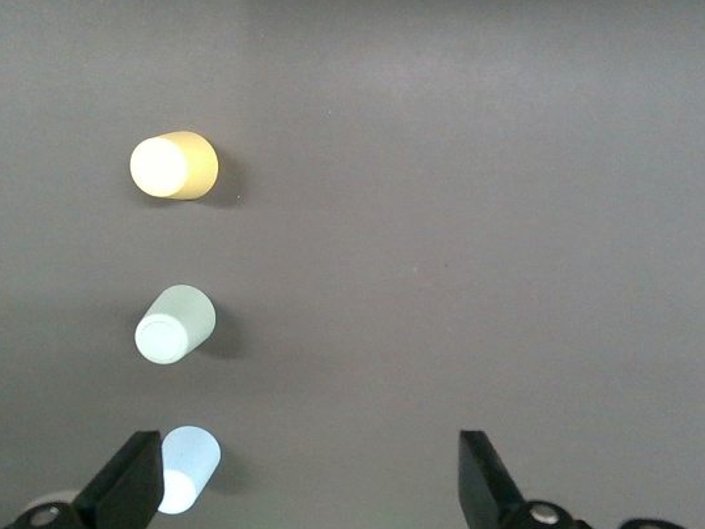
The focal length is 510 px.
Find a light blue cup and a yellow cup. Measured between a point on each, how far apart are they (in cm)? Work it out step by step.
Light blue cup: pixel (189, 469), depth ≈ 56.8 cm
Yellow cup: pixel (174, 165), depth ≈ 48.4 cm
Gap across the image ≈ 32.6 cm
Depth gap = 56.8 - 48.4 = 8.4 cm
Straight-line distance = sqrt(gap across the image^2 + depth gap^2) = sqrt(32.6^2 + 8.4^2) = 33.7 cm
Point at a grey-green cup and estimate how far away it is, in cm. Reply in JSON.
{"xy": [175, 324], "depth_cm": 50.9}
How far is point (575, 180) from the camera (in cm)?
56.7
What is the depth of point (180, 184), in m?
0.493
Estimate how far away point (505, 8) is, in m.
0.527
